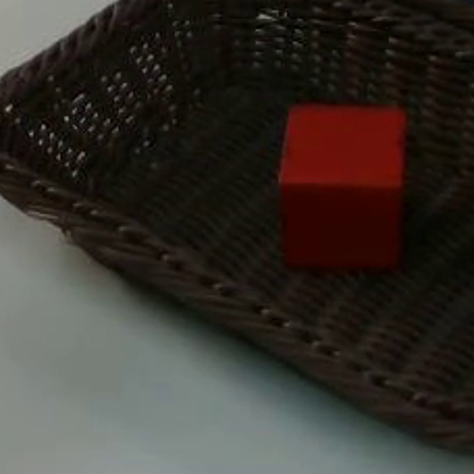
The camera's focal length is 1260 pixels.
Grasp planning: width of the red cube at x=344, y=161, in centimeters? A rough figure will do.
5 centimeters.
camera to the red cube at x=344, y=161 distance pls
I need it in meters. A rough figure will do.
0.51 meters.
